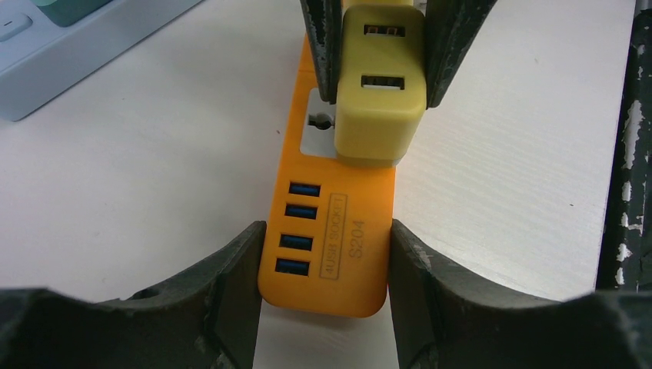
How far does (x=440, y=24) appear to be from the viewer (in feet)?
0.268

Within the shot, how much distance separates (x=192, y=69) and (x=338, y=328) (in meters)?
0.162

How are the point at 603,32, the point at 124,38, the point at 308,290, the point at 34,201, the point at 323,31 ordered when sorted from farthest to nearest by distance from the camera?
the point at 603,32 → the point at 124,38 → the point at 34,201 → the point at 308,290 → the point at 323,31

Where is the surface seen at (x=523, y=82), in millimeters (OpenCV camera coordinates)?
(114, -61, 195)

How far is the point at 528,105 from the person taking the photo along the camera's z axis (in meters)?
0.189

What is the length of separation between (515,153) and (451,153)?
1.38 inches

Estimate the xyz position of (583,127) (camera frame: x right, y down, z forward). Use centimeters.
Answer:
(14.2, -3.2, 18.5)

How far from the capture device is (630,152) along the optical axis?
0.180 m

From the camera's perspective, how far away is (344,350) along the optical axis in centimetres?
14.2

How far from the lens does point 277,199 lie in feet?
0.433

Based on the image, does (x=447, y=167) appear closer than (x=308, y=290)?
No

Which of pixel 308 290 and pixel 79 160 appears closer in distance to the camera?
pixel 308 290

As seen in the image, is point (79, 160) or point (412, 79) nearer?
point (412, 79)

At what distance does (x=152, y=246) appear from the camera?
155mm

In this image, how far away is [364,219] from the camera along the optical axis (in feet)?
0.425

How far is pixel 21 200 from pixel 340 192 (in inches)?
6.24

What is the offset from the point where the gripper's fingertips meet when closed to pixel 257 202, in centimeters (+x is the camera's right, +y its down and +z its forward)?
(-3.4, -1.0, 1.5)

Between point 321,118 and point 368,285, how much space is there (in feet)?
0.238

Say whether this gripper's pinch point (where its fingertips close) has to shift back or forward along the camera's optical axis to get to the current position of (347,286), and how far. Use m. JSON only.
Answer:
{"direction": "back", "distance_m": 0.028}

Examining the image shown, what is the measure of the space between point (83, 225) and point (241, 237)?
96 mm

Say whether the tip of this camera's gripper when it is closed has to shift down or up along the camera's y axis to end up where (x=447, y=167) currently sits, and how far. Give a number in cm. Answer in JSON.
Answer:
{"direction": "up", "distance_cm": 2.8}

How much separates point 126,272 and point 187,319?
11.1cm

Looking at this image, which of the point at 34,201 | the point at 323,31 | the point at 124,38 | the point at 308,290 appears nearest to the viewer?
the point at 323,31

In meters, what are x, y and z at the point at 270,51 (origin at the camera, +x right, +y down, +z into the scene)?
(-0.037, -0.081, 0.199)

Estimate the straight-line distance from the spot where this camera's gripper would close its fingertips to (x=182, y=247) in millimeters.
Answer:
69

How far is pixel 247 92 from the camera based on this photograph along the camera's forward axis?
0.616ft

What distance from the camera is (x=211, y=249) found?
156 mm
